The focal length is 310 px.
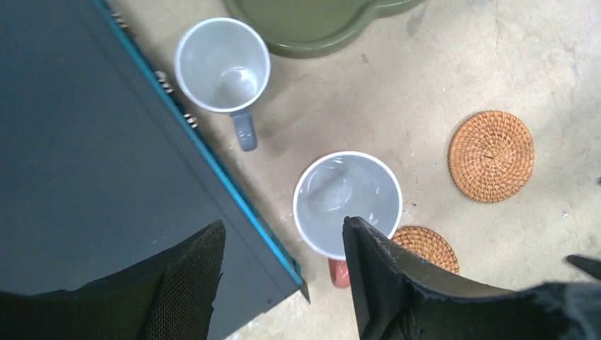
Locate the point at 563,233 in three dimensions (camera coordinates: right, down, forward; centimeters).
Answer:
(29.8, 7.0, 34.7)

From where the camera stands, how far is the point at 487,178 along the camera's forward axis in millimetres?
330

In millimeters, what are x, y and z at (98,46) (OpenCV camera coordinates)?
(-176, -108, 257)

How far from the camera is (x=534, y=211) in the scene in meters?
0.343

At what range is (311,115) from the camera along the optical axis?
317 millimetres

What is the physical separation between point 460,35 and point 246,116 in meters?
0.246

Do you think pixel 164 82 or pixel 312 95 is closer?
pixel 164 82

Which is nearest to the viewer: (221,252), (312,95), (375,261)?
(375,261)

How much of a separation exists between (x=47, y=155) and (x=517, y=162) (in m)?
0.462

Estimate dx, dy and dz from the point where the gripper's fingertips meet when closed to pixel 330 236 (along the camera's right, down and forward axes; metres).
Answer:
(0.028, 0.026, 0.096)

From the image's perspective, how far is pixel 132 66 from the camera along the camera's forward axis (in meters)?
0.261

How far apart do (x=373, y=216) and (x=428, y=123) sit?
0.134 m

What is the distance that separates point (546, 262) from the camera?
1.144 ft

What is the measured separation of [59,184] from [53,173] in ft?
0.035

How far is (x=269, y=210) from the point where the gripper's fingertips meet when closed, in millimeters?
176

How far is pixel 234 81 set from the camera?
0.302 meters

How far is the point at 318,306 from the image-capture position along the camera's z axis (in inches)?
13.14

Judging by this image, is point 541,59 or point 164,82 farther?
point 541,59

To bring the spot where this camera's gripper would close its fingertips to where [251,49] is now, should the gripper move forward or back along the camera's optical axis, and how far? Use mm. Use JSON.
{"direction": "forward", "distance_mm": 89}

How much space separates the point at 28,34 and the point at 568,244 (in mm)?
580

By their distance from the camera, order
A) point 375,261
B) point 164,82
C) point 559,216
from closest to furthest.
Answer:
1. point 375,261
2. point 164,82
3. point 559,216

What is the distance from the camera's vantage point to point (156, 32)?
299mm

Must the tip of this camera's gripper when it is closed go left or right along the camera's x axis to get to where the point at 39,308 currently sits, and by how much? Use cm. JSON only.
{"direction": "left", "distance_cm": 2.9}

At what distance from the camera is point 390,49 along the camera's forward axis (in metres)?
0.317

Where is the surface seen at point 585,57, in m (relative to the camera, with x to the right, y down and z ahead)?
(0.308, -0.127, 0.332)

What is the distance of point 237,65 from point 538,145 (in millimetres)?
336

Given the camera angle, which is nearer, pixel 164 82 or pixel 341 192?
pixel 164 82
